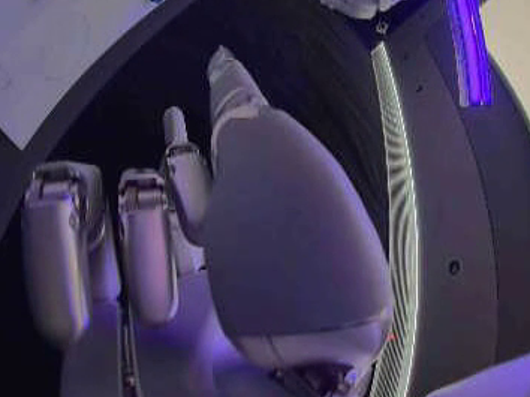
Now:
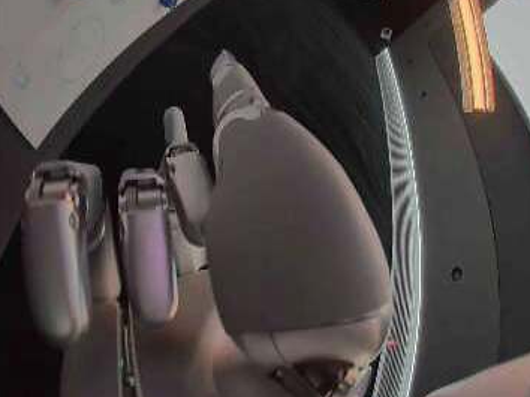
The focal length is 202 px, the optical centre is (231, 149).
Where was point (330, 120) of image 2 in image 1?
[325, 115]
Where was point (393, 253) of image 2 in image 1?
[390, 253]
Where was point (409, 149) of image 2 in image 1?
[406, 147]
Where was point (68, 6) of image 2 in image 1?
[47, 4]
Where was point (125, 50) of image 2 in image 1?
[111, 47]
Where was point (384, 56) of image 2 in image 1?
[379, 50]
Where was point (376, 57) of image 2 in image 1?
[372, 51]
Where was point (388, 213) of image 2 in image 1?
[386, 212]
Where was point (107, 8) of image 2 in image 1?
[89, 4]
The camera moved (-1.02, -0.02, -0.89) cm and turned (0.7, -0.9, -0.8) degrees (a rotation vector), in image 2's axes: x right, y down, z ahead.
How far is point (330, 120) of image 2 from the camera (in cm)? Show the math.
In image 1: (325, 115)
Lens distortion: too large to triangulate
Estimated depth ~ 124.8 cm
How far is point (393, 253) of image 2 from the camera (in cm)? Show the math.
In image 1: (390, 253)
Lens distortion: too large to triangulate
Estimated depth ~ 114.1 cm
